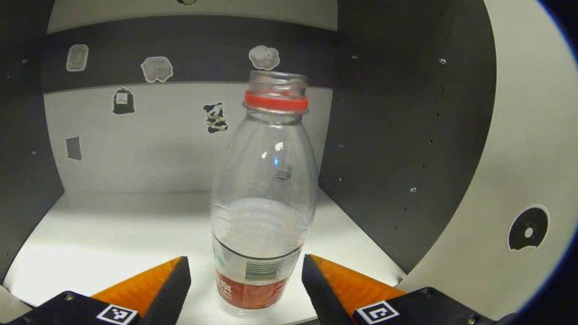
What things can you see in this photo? There is a clear plastic bottle, two black and orange gripper fingers with square printed markers, and several small sticker-like patches on grey and white walls.
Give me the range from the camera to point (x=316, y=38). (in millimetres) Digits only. 325
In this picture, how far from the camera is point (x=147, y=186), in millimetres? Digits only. 326
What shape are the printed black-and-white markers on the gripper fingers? They are square, though they look slanted from this angle.
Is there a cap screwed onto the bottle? No, it's open.
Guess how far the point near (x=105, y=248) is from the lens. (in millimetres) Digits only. 199
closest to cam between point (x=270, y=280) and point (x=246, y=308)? point (x=270, y=280)
